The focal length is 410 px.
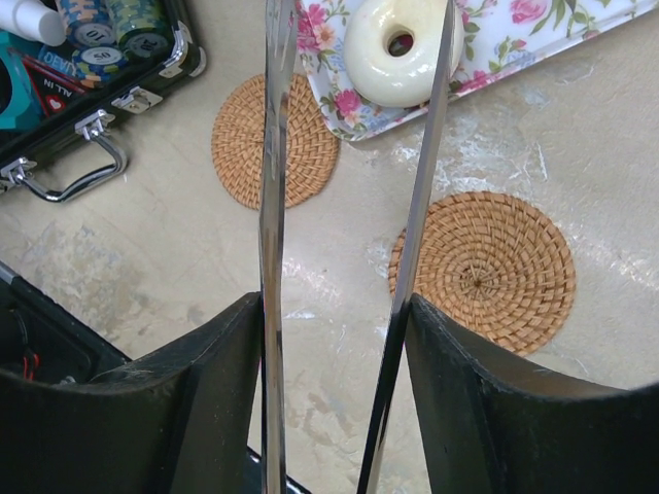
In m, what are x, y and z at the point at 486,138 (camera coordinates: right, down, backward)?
(0.090, -0.069, -0.243)

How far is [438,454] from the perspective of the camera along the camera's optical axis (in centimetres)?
10.2

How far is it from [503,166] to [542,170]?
2.2 centimetres

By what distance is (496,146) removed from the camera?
0.791 feet

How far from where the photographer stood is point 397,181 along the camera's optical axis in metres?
0.263

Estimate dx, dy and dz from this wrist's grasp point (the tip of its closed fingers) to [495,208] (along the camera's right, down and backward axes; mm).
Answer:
(95, -44, -90)

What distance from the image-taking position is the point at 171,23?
272 mm

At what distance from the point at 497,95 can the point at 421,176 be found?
0.211ft

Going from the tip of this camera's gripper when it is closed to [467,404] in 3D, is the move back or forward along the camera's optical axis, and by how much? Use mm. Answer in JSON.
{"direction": "back", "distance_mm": 71}

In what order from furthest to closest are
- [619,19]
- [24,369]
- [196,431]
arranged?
1. [24,369]
2. [619,19]
3. [196,431]

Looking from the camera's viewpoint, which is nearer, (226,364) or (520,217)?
(226,364)

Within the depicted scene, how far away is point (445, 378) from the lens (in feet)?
0.310

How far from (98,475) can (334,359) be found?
24.0 cm

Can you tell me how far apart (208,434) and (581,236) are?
22.5 centimetres

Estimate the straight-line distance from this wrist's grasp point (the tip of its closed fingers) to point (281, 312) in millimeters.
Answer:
156

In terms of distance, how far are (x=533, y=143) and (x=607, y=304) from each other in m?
0.100

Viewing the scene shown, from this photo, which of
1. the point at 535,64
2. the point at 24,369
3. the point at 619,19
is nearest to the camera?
the point at 619,19

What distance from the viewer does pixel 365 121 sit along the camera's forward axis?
0.869ft

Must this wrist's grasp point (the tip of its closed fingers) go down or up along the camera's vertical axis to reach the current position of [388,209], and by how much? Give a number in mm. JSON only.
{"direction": "up", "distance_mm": 47}

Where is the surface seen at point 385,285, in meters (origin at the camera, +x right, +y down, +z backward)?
(0.032, 0.021, -0.270)

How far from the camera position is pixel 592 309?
0.229m

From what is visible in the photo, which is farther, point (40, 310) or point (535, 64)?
point (40, 310)

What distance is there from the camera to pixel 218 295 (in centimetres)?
31.6

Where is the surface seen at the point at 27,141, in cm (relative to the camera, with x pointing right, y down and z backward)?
(-25.0, -9.0, -32.2)

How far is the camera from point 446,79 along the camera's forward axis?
0.736 ft

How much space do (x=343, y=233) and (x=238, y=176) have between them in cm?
9.0

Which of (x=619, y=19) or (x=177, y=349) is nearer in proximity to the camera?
(x=177, y=349)
